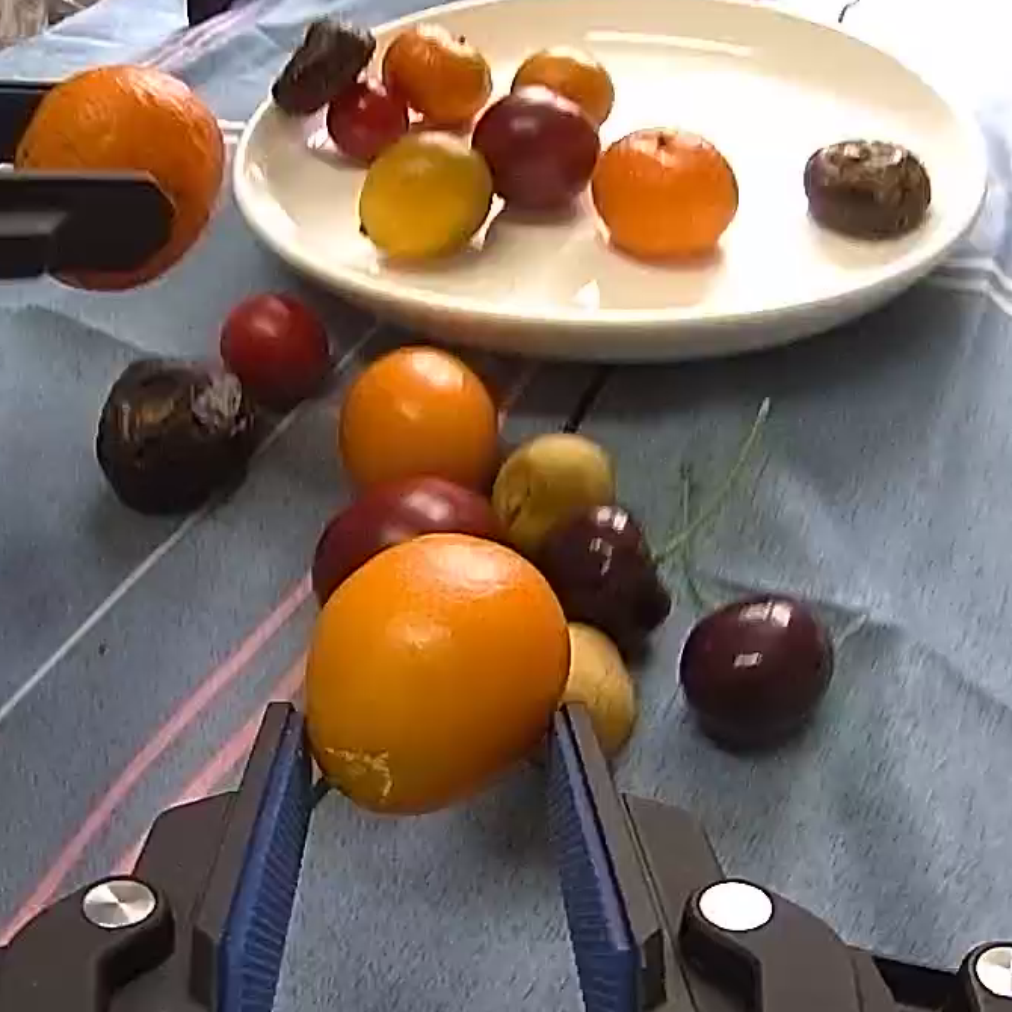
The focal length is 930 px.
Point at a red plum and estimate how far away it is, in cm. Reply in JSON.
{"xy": [275, 348], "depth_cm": 24.5}
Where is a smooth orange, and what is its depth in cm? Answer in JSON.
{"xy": [437, 672], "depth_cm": 10.6}
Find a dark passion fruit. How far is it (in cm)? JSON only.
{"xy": [177, 435], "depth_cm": 22.5}
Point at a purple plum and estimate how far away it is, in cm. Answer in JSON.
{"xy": [754, 672], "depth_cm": 15.8}
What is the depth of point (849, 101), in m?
0.311
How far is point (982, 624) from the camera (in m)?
0.177
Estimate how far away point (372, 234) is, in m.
0.274
